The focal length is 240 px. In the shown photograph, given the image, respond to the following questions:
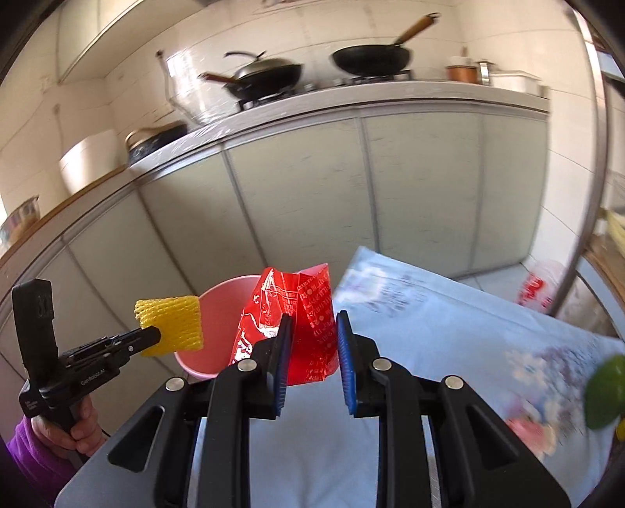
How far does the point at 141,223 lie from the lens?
68.6cm

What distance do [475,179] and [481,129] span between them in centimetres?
17.3

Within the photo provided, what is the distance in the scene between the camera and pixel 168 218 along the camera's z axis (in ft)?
2.442

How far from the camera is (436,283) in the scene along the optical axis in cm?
31.8

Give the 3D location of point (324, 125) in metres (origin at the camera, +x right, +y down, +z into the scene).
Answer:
(0.030, -0.354, 0.575)

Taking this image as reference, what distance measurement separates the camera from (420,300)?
30.8cm

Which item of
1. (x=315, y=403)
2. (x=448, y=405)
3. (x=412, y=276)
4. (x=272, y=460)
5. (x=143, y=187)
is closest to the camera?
(x=448, y=405)

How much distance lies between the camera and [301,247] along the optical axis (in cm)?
80.6

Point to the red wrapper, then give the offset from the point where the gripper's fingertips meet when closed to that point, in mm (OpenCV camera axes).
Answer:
(309, 313), offset (-3, -9, -10)

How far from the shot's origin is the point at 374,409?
6.3 centimetres

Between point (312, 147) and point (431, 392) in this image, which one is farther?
point (312, 147)

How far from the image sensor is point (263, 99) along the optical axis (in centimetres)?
74.5

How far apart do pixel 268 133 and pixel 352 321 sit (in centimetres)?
53.7

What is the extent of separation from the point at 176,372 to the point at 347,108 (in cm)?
103.9

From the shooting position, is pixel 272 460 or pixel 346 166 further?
pixel 346 166

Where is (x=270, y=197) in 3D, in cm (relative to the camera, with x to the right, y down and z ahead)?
(-13.0, -18.0, 70.4)

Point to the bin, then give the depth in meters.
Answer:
[219,313], 0.455 meters

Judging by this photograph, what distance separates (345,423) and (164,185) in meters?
0.822

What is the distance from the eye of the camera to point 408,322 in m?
0.293

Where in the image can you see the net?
[170,326]
